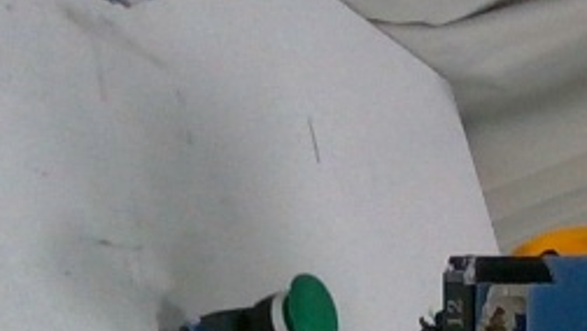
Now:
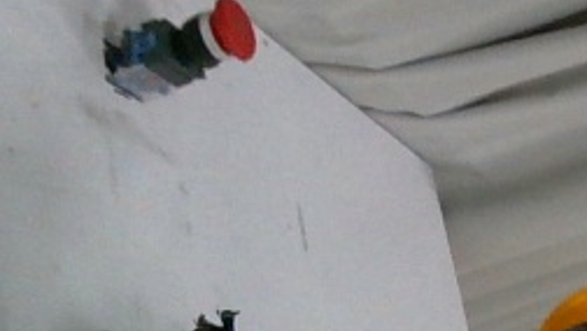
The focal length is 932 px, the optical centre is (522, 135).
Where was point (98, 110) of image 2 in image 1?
[81, 15]
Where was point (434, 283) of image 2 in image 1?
[457, 197]
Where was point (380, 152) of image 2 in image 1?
[393, 65]
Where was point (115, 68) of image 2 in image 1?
out of view
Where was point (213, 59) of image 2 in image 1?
out of view
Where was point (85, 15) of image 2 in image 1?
out of view
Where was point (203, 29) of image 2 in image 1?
out of view
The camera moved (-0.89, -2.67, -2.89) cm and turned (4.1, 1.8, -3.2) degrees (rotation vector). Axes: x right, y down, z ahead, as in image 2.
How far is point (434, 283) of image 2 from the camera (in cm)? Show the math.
Match in image 1: (457, 197)
Lens distortion: small
Corrected for the turn = (457, 197) rotated by (-4.1, -1.8, 3.2) degrees = (422, 260)
Parallax in y = 260 − 283 = -23 px
Pixels from centre = 260 − 135 = 125 px
Depth = (focal length × move down − pixels from centre × move ahead) / parallax = (932 × (-2.67) − 125 × (-2.89)) / (-23) = (-2488.44 − (-361.25)) / (-23) = -2127.19 / (-23) = 92.5 cm
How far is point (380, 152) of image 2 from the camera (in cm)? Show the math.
Match in image 1: (393, 65)
Lens distortion: small
Corrected for the turn = (393, 65) rotated by (-4.1, -1.8, 3.2) degrees = (366, 124)
Parallax in y = 124 − 152 = -28 px
Pixels from centre = 124 − 135 = -11 px
Depth = (focal length × move down − pixels from centre × move ahead) / parallax = (932 × (-2.67) − (-11) × (-2.89)) / (-28) = (-2488.44 − 31.79) / (-28) = -2520.23 / (-28) = 90.0 cm
